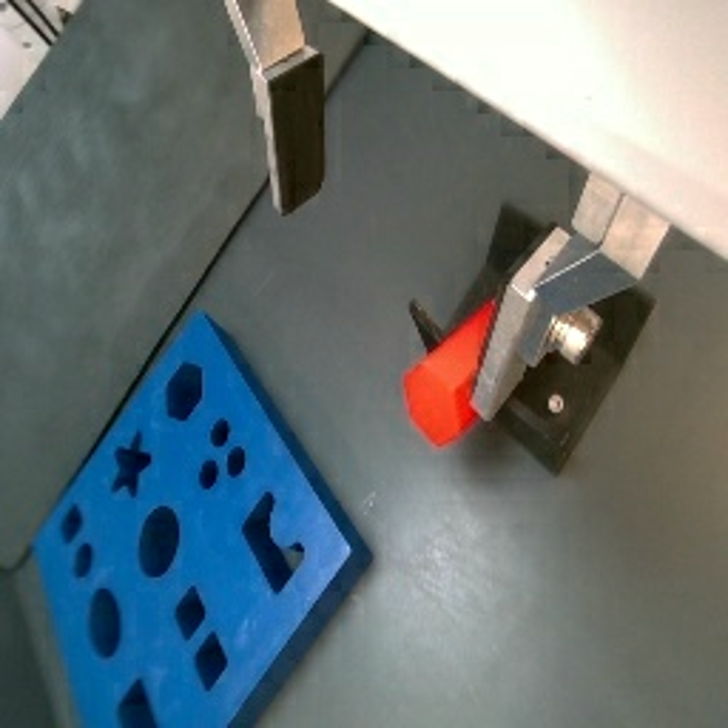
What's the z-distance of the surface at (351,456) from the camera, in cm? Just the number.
37.8

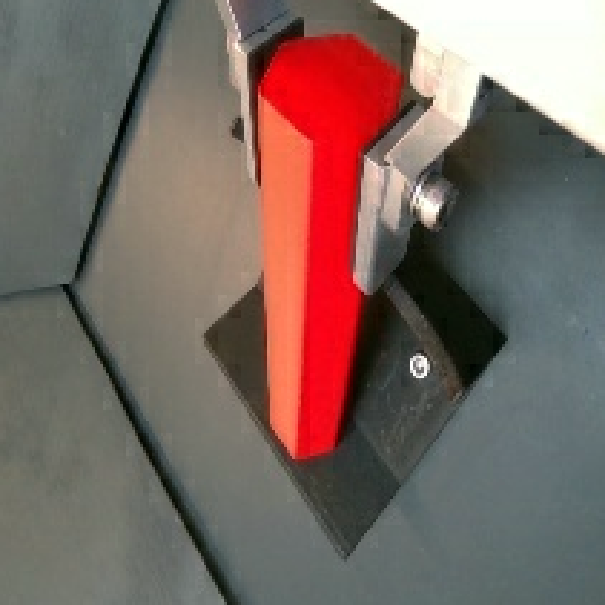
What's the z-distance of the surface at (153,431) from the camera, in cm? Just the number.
35.1

